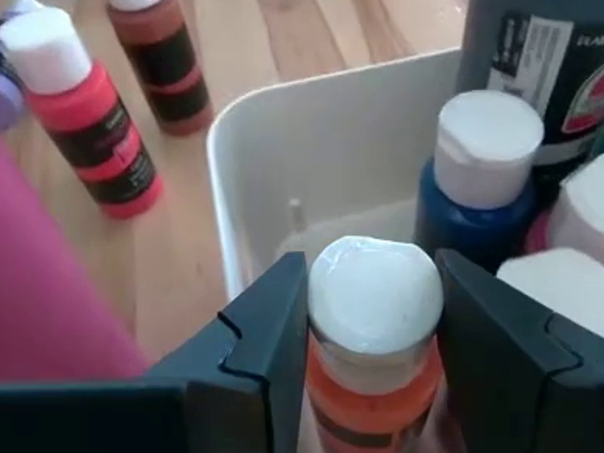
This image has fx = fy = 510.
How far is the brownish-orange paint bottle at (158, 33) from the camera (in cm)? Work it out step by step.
Real span ≈ 3.1 cm
Edges: (125, 47), (185, 22)
Span in the image = sqrt((185 - 125)^2 + (47 - 22)^2) = 65 px
Depth = focal length * real span / span in the image = 510 * 3.1 / 65 = 24.3 cm
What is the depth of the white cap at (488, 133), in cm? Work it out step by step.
Real span ≈ 3.2 cm
Edges: (470, 206), (499, 92)
Span in the image = sqrt((499 - 470)^2 + (206 - 92)^2) = 118 px
Depth = focal length * real span / span in the image = 510 * 3.2 / 118 = 13.8 cm
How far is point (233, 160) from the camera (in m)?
0.178
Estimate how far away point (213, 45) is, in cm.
33.8
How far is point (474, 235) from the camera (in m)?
0.143
